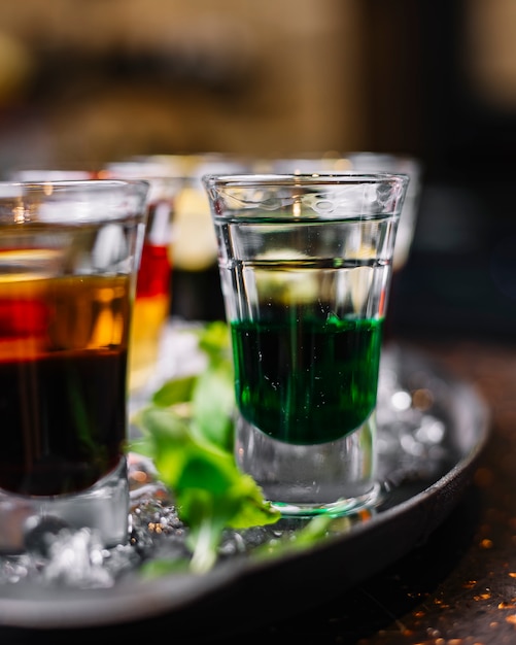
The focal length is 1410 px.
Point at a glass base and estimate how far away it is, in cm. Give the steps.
Position in the image: (311, 470)
Opposite edges: (236, 460), (377, 481)
Apparent size = √((377 − 236)² + (481 − 460)²) = 143 px
Real size ≈ 3.2 cm
Distance from the camera = focal length × real size ÷ apparent size = 1410 × 3.2 ÷ 143 = 31.6 cm
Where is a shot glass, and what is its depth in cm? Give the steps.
Position in the image: (308, 327)
Opposite edges: (302, 175), (311, 512)
Apparent size = √((311 − 302)² + (512 − 175)²) = 337 px
Real size ≈ 7.6 cm
Distance from the camera = focal length × real size ÷ apparent size = 1410 × 7.6 ÷ 337 = 31.8 cm
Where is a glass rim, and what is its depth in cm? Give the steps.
Position in the image: (305, 178)
Opposite edges: (202, 180), (408, 176)
Apparent size = √((408 − 202)² + (180 − 176)²) = 206 px
Real size ≈ 4.5 cm
Distance from the camera = focal length × real size ÷ apparent size = 1410 × 4.5 ÷ 206 = 30.8 cm
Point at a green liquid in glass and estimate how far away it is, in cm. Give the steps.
Position in the image: (307, 375)
Opposite edges: (236, 380), (377, 371)
Apparent size = √((377 − 236)² + (380 − 371)²) = 141 px
Real size ≈ 3.2 cm
Distance from the camera = focal length × real size ÷ apparent size = 1410 × 3.2 ÷ 141 = 32.0 cm
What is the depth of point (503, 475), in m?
0.377
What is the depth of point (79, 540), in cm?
29.3
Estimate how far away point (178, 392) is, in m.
0.369
